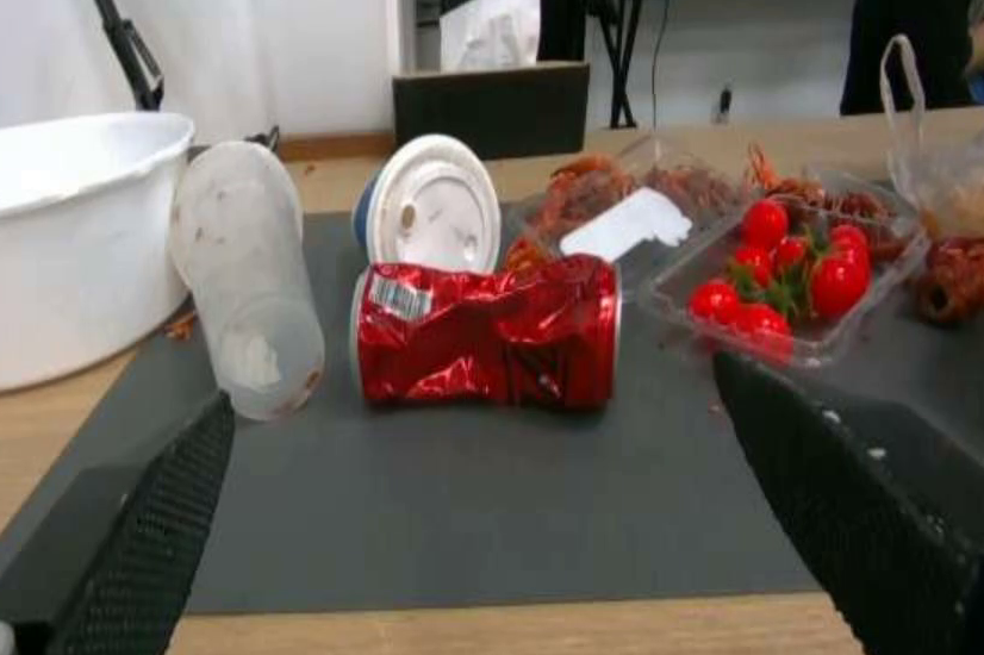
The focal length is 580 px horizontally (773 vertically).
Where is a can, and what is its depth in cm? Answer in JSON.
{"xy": [489, 335], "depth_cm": 29.6}
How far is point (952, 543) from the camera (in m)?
0.066
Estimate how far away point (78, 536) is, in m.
0.079
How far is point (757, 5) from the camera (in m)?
2.570
